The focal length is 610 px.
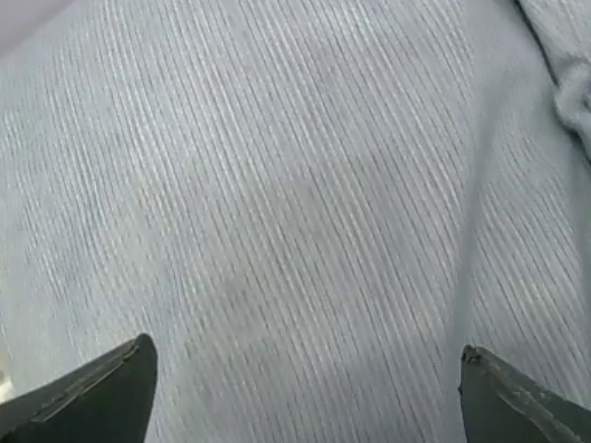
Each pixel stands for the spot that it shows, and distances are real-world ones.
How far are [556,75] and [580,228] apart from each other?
0.068 meters

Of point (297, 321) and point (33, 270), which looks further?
point (33, 270)

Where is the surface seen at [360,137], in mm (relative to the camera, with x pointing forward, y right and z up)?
(219, 23, 30)

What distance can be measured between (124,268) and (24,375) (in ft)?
0.204

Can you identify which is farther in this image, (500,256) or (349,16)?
(349,16)

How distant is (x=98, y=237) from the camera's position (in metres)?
0.232

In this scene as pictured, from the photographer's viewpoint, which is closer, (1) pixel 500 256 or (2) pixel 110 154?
(1) pixel 500 256

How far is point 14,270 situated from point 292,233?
0.116 metres

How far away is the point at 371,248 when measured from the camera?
20.3cm

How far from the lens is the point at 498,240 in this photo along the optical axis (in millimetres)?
203

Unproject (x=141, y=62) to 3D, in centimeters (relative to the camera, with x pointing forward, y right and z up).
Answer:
(25.9, -6.2, 6.4)

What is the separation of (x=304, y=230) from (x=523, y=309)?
0.078 m

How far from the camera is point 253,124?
22.9 centimetres

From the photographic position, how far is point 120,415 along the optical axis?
0.407ft

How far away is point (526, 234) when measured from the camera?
0.673 feet

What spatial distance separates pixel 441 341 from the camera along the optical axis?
0.190 metres

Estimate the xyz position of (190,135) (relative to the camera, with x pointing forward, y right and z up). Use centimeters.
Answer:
(23.4, -3.9, 3.2)

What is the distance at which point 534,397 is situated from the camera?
102 millimetres

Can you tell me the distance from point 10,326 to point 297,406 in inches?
4.96

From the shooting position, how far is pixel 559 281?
7.75 inches

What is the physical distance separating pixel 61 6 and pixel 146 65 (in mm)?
160
